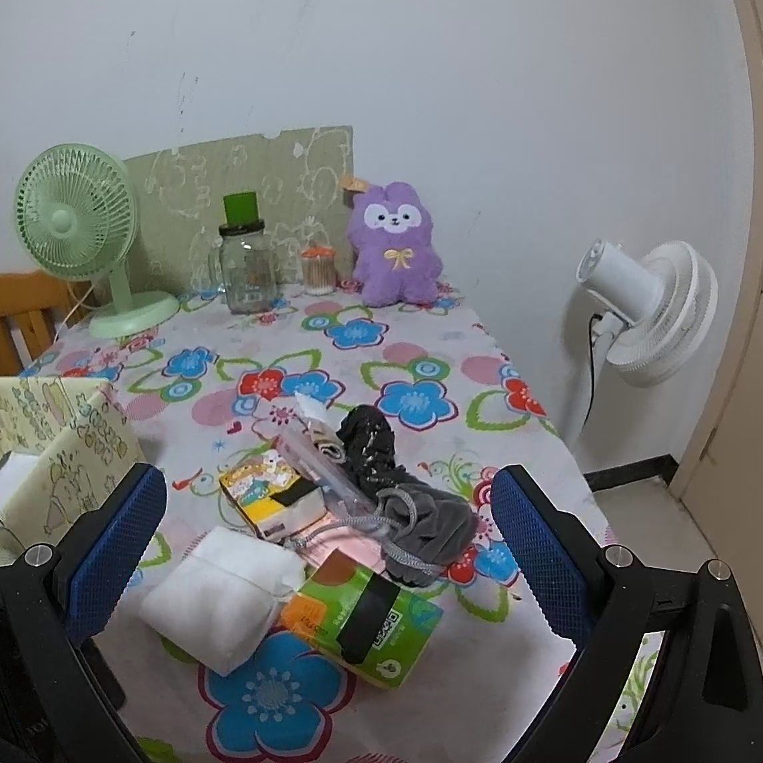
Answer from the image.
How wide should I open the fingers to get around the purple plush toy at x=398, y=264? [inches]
4.9 in.

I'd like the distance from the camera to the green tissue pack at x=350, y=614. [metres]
0.179 m.

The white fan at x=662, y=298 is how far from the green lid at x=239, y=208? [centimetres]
72.6 cm.

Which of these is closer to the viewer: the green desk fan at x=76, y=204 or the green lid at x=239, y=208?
The green desk fan.

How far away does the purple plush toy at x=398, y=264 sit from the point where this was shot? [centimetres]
60.1 cm.

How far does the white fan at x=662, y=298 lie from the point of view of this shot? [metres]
0.535 m.

